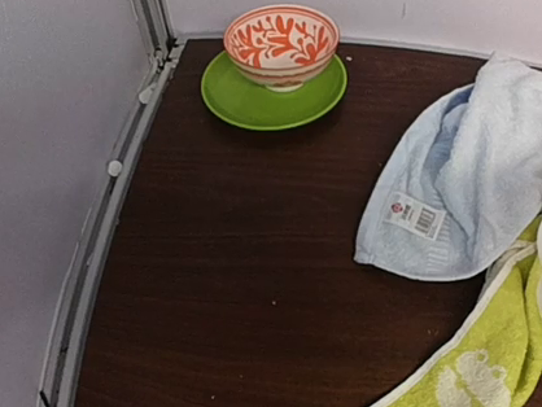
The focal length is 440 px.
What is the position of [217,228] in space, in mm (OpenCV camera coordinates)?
(-46, 21, 373)

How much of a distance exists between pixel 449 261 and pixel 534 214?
0.321 ft

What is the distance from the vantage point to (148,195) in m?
0.399

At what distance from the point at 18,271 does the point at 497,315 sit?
1.217ft

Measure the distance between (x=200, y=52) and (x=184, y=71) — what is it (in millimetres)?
39

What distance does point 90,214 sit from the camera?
0.421 meters

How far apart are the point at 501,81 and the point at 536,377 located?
0.988 ft

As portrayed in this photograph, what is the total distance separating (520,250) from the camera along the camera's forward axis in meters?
0.311

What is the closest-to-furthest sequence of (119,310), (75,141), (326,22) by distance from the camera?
(119,310)
(75,141)
(326,22)

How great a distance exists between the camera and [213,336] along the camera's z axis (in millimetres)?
320

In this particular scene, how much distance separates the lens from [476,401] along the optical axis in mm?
248

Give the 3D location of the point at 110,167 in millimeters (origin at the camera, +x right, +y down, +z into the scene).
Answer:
(-174, -40, 452)

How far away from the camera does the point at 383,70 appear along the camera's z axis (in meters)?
0.474

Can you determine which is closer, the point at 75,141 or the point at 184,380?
the point at 184,380

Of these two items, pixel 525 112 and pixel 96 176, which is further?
pixel 96 176

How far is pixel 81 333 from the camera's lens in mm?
330

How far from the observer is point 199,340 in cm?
32.0

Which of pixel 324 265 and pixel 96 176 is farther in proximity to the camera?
pixel 96 176

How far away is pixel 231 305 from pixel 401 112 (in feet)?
0.859

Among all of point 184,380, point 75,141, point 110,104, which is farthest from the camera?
point 110,104

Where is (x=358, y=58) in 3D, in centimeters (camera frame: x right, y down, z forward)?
(9.9, -17.1, 48.8)

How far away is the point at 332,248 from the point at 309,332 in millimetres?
74

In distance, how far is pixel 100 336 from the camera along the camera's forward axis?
0.327 meters
